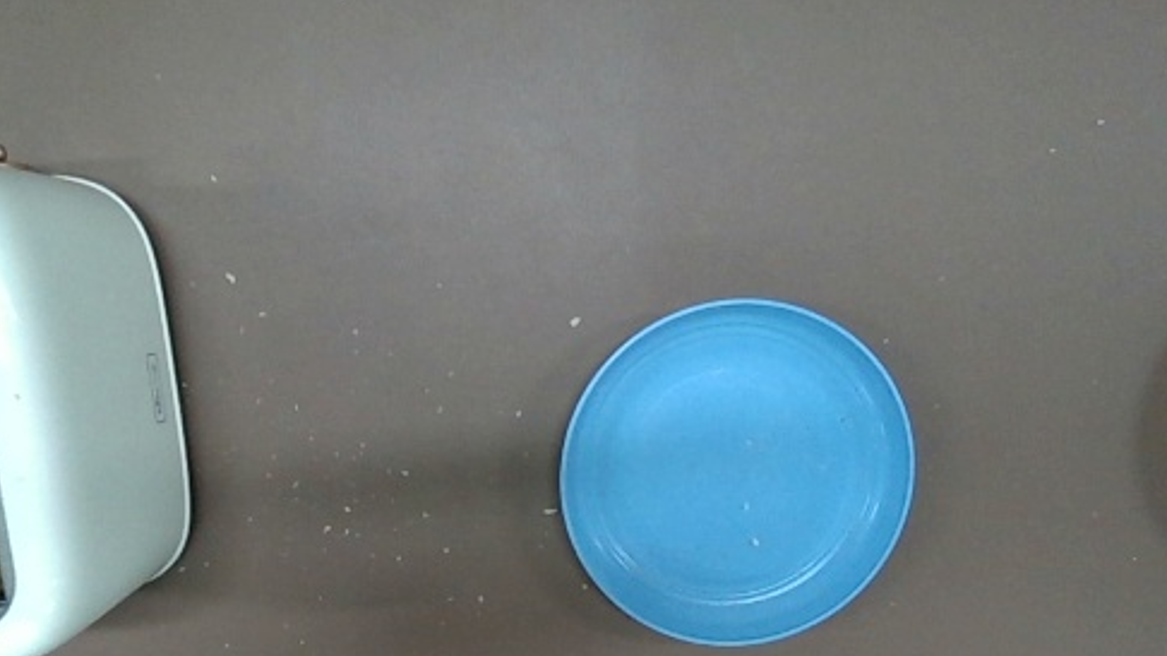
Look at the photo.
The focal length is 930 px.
Estimate the blue plate's real width, not how big it looks in the image. Answer in mm.
Answer:
200 mm wide.
Which has more distance from the camera: the blue plate or the white toaster?
Answer:
The blue plate, by depth.
